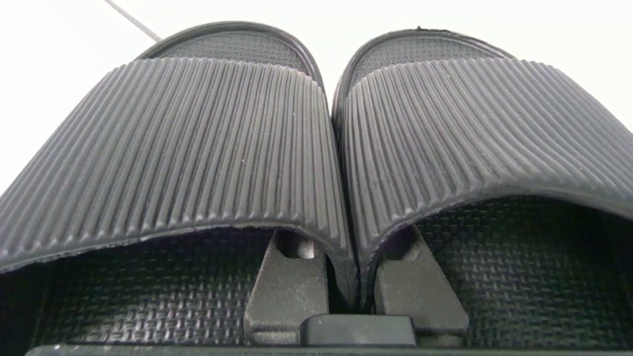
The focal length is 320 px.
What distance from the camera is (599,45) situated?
38.8 cm

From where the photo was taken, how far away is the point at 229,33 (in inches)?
6.17

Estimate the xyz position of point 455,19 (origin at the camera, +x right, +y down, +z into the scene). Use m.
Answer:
(0.172, -0.194, 0.400)

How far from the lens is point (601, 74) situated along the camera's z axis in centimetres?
36.2

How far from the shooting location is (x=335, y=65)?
1.147 ft

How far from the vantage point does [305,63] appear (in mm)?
149

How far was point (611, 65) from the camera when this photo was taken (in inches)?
14.56

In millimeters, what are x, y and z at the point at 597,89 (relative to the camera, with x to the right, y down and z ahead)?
(305, -94, 350)

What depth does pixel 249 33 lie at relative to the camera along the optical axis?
158 millimetres

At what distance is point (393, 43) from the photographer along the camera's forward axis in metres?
0.169

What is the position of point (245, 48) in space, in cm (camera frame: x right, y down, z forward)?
(-3.3, -6.0, 15.1)

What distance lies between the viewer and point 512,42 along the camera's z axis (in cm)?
38.3
